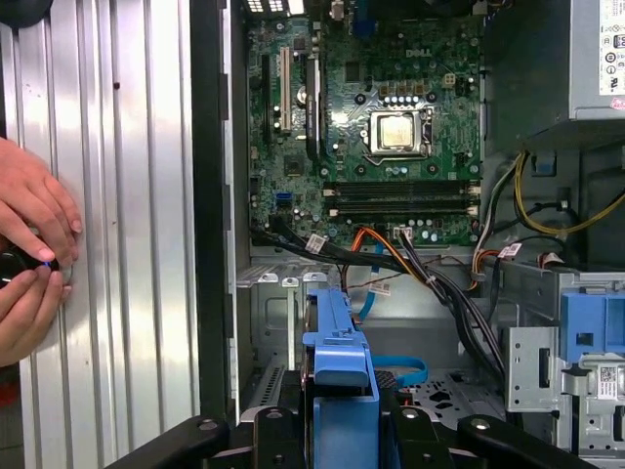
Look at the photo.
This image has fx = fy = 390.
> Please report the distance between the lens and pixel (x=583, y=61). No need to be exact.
Approx. 10 inches
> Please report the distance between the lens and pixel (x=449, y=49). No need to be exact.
Approx. 16 inches
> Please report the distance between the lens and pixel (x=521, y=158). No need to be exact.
Approx. 16 inches
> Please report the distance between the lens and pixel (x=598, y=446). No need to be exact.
Approx. 11 inches
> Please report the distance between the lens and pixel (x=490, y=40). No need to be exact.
Approx. 16 inches
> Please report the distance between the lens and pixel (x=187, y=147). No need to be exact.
Approx. 18 inches
